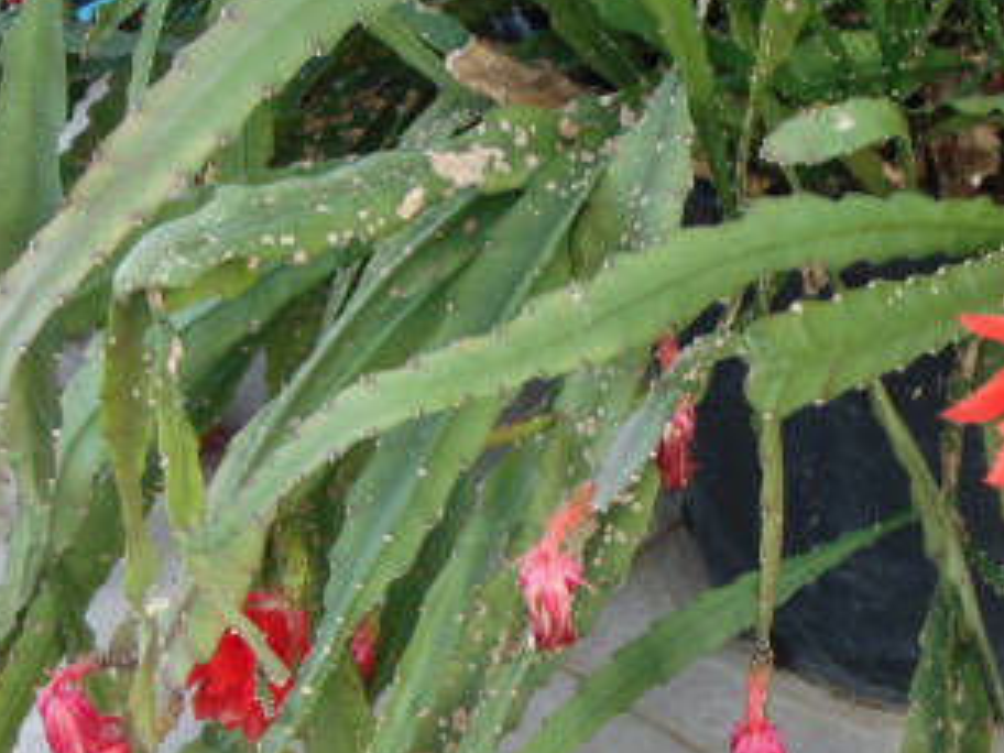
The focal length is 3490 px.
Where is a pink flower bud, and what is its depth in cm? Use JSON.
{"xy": [553, 576], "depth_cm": 158.4}
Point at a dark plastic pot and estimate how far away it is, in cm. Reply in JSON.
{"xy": [890, 569], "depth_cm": 211.2}
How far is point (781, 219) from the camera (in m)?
1.621
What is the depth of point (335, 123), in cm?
206.5
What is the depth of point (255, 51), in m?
1.537
